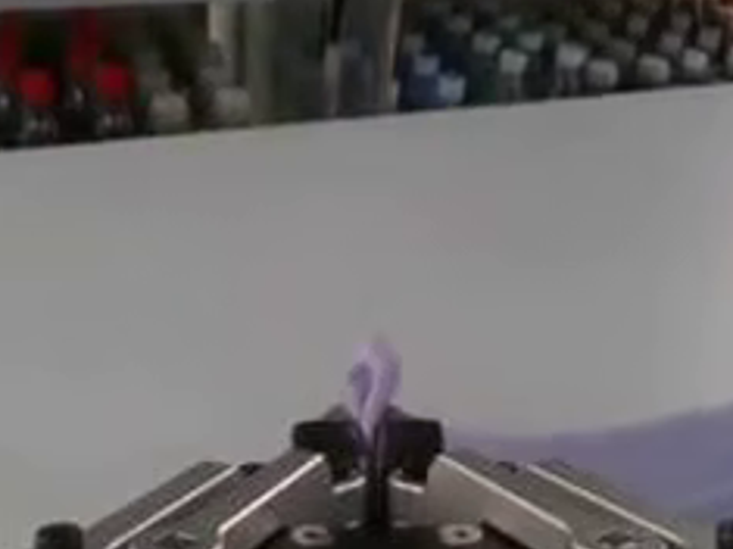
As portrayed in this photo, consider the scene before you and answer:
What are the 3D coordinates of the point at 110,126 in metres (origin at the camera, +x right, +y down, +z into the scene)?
(-0.260, -0.150, 1.023)

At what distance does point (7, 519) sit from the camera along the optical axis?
0.983 feet

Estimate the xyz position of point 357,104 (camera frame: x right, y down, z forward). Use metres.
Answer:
(-0.010, -0.168, 1.006)

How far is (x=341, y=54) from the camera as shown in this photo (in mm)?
997

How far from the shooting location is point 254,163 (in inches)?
19.67

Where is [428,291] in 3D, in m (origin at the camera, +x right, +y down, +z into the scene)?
(0.025, 0.006, 0.426)

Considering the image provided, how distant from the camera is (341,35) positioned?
0.990 metres

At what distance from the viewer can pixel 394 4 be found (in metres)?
0.979

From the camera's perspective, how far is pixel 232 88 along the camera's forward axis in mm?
1087

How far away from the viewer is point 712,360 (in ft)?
1.354

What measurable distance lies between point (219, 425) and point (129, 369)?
41mm

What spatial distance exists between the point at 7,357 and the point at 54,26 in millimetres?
823

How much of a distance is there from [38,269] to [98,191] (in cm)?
6.7

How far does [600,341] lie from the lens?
16.25 inches

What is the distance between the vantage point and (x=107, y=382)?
355mm

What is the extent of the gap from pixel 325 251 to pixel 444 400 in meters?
0.099
